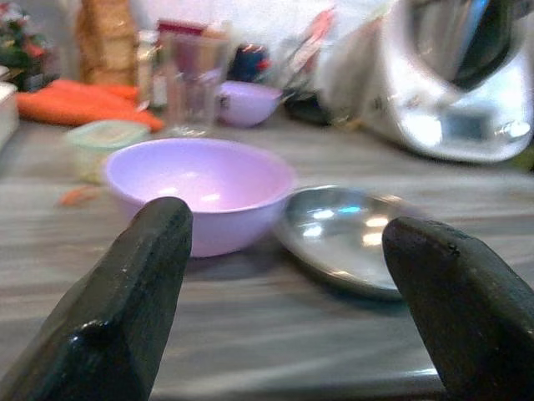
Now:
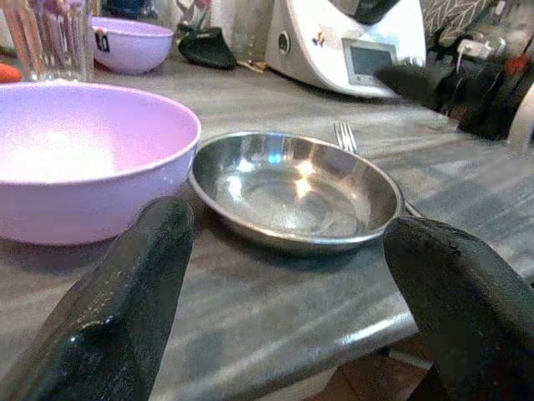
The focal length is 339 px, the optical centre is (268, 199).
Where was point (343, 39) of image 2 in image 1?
[439, 102]
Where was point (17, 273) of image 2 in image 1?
hidden
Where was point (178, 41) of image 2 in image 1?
[284, 99]
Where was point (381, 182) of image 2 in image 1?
hidden
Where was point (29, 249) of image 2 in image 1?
hidden
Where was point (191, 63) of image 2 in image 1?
[292, 119]
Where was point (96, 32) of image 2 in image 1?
[221, 95]
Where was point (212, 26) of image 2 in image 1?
[314, 88]
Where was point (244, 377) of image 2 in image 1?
[297, 380]
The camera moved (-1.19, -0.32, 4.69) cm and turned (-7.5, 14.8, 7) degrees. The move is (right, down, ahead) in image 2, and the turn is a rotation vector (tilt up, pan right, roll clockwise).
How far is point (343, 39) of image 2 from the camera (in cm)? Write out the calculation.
In image 1: (439, 102)
Lens distortion: small
Corrected for the turn = (439, 102) rotated by (7.5, -14.8, -7) degrees = (331, 48)
Parallax in x = 331 - 343 = -12 px
Pixels from centre = 331 - 268 = 63 px
Depth = (focal length * move right - pixels from centre * move ahead) / parallax = (339 * (-1.19) - 63 * 4.69) / (-12) = (-403.41 - 295.47) / (-12) = -698.88 / (-12) = 58.2 cm
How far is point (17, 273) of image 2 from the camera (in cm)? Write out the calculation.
In image 1: hidden, so can't triangulate
Depth: about 16.8 cm
